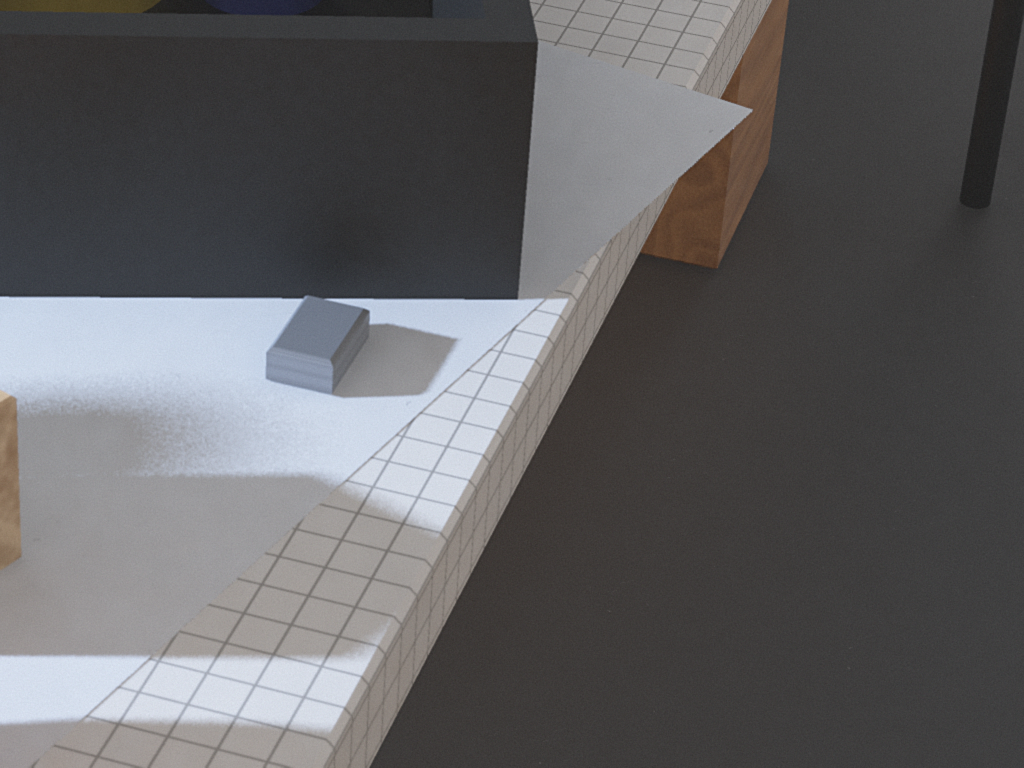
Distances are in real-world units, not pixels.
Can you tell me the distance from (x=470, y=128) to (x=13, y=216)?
11.6cm

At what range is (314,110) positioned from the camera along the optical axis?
0.748m

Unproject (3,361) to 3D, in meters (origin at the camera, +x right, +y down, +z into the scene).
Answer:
(-0.125, -0.006, 0.746)

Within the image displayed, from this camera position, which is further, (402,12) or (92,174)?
(402,12)

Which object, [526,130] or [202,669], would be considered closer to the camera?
[202,669]

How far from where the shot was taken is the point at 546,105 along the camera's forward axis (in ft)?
2.861

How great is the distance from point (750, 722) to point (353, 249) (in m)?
1.379

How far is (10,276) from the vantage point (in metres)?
0.767

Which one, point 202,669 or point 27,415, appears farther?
point 27,415

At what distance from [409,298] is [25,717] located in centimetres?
18.7

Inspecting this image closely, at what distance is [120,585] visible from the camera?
0.676 metres

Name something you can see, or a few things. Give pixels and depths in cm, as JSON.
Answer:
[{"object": "block", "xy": [317, 345], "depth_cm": 74.2}]

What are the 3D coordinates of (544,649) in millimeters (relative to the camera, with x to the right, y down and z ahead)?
(23, 189, 2160)

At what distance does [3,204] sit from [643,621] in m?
1.472

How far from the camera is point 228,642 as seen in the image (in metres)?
0.662

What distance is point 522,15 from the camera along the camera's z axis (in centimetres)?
75.4

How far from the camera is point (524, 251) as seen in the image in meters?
0.805

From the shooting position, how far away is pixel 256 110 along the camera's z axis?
74.6 cm
